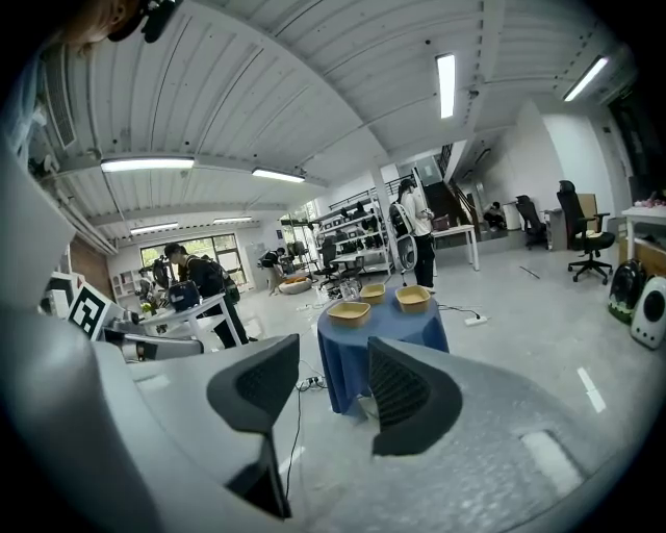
[request] Using depth, how far is the round table at <391, 320> from pixel <389, 234>? [centimetres] Just the number.
[reply] 345
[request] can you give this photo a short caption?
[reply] gripper's view of a busy workshop
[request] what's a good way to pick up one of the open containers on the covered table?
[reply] grip it gently by the rim or sides and keep it level so nothing inside spills.
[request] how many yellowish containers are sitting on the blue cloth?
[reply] there are three of them.
[request] Looking at this photo, what's the depth of pixel <308, 314>? [centimetres] Just the number.
[reply] 242
